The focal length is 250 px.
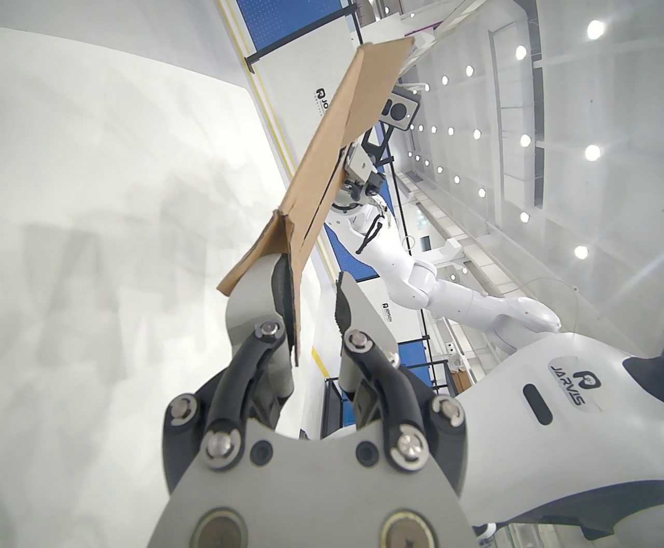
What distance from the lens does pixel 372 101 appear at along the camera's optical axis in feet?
0.462

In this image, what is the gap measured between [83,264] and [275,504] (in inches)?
8.37

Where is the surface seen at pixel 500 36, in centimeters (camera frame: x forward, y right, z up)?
(332.2, 273.9, 361.2)

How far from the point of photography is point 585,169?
9.425 ft

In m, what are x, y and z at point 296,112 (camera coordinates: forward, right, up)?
(2.752, -0.232, 1.870)

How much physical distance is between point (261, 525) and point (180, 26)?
2376 millimetres

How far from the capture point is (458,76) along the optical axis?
14.530 feet

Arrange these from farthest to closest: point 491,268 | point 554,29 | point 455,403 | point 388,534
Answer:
1. point 491,268
2. point 554,29
3. point 455,403
4. point 388,534

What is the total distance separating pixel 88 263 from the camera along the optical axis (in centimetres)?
17.7

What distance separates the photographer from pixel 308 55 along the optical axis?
2470mm

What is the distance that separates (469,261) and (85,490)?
6286 millimetres

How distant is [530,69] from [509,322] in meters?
4.622

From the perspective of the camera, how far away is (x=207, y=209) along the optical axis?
338mm

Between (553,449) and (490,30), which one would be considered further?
(490,30)

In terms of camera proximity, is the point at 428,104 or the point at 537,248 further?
the point at 428,104

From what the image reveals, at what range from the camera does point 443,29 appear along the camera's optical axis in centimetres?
383.4

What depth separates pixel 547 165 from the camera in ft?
11.132

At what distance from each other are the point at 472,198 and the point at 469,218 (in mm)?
456

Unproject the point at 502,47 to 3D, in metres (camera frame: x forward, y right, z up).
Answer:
(3.375, 2.781, 3.473)

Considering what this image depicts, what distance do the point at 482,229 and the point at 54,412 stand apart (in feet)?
20.828

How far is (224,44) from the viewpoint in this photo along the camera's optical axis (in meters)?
2.070

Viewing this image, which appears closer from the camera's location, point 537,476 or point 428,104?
point 537,476

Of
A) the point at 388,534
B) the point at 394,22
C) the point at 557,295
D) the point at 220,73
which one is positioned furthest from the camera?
the point at 557,295
